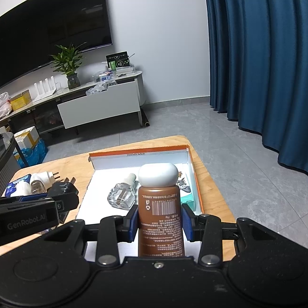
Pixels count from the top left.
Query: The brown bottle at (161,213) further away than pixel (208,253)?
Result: Yep
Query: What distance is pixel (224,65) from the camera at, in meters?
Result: 1.325 m
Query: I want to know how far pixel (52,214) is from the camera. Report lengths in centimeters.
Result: 10.9 cm
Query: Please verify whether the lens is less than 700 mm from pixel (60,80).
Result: Nope
